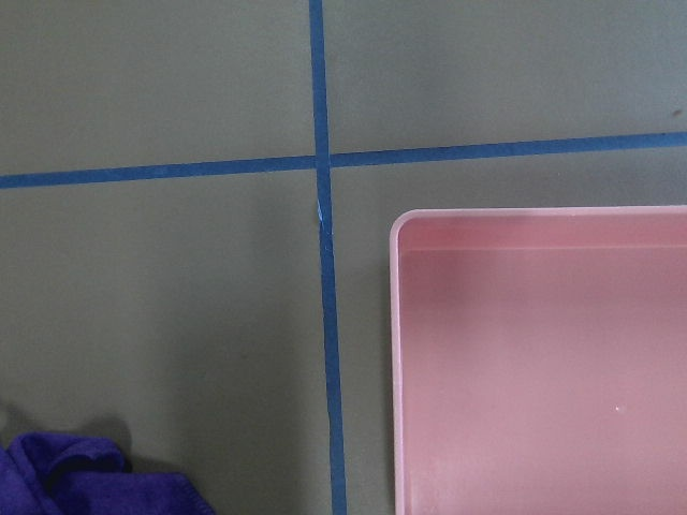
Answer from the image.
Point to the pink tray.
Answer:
column 537, row 353
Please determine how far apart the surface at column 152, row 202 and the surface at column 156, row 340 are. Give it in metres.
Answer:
Straight-line distance, the surface at column 152, row 202 to the surface at column 156, row 340: 0.102 m.
